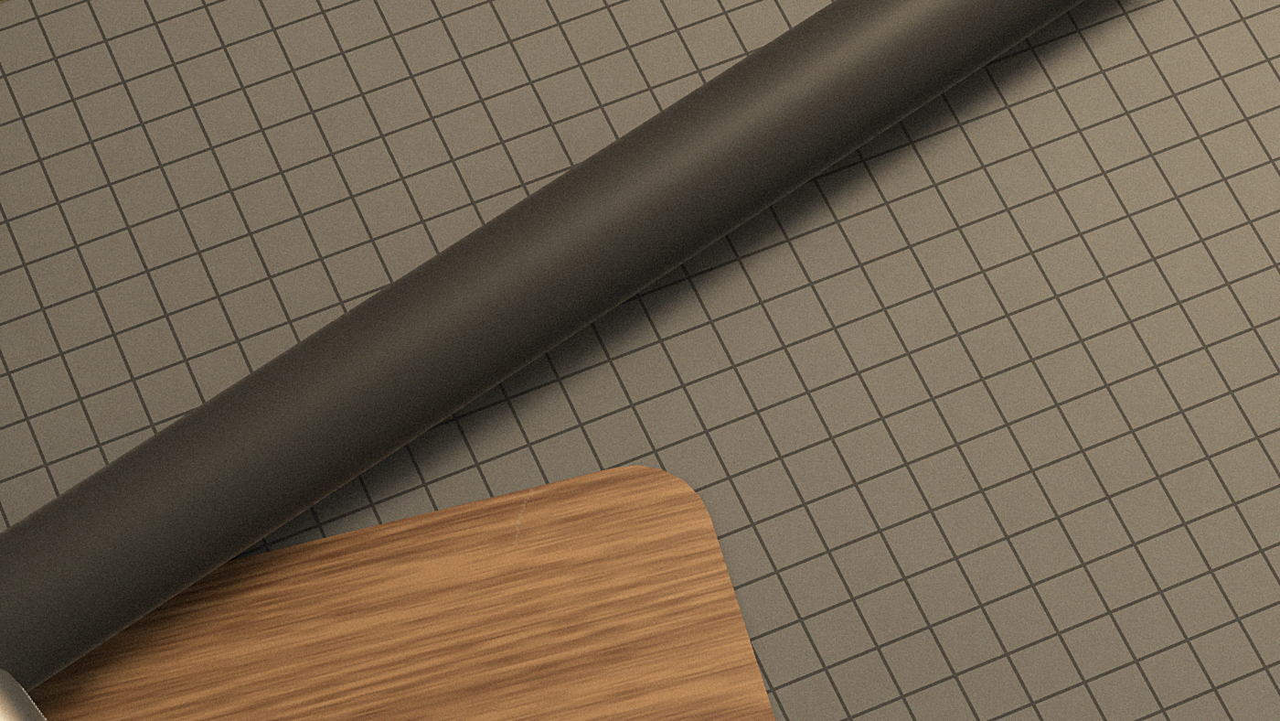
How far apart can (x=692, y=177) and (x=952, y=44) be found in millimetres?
57

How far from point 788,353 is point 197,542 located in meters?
0.114

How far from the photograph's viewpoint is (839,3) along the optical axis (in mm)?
670

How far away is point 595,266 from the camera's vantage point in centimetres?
64.2

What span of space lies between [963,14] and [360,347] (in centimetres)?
12.8

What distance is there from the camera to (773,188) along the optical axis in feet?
2.159

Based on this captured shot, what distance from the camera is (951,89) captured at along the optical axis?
688 millimetres

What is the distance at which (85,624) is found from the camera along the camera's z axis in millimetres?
612

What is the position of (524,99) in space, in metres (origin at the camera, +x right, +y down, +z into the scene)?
(-0.022, -0.049, 0.685)

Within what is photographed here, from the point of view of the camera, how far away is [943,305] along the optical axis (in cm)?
66.6

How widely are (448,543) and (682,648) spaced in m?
0.045

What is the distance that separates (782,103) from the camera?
65.5cm

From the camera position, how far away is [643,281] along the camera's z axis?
0.651m

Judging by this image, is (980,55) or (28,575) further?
(980,55)

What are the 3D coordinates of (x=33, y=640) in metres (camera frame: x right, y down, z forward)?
(-0.100, 0.046, 0.608)

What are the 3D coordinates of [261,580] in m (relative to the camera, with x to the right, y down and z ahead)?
(-0.065, 0.038, 0.637)

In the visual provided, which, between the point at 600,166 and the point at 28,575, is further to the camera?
the point at 600,166

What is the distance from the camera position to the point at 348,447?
628 millimetres

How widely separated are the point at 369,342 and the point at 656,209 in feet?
0.187
